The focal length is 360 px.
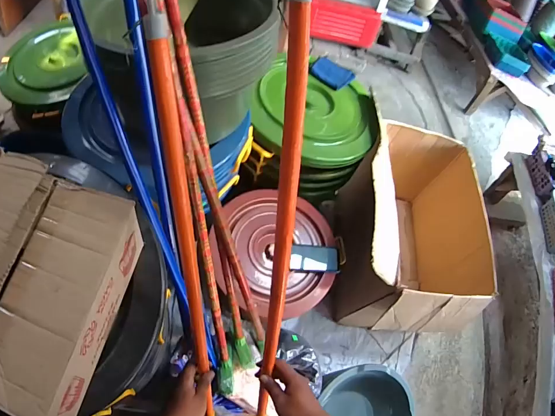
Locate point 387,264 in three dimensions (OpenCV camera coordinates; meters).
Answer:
(0.338, 0.173, 1.036)

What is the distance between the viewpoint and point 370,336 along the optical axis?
4.934ft

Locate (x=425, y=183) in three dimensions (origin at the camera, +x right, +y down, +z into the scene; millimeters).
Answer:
(761, -97, 1715)

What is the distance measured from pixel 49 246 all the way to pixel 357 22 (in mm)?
2313

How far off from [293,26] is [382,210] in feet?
2.687

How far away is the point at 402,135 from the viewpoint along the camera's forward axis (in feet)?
4.982

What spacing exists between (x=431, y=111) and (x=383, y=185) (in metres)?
1.773

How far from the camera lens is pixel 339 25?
7.100 ft

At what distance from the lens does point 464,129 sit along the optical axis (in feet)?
8.065

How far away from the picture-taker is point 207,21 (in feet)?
2.706

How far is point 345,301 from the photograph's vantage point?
141.8 cm

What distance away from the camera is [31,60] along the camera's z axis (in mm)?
966

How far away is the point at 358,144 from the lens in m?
1.134

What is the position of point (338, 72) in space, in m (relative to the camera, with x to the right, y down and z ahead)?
(0.242, -0.481, 1.241)

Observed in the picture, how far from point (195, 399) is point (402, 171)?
148.2cm

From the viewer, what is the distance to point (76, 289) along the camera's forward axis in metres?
0.351
